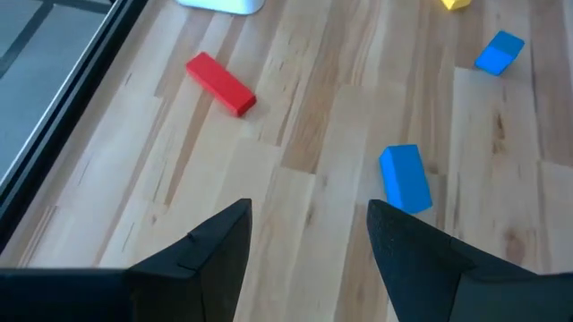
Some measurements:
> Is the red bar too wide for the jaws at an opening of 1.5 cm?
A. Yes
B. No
A
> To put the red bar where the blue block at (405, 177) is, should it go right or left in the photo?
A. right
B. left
A
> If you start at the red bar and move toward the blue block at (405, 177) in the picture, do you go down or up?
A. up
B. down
B
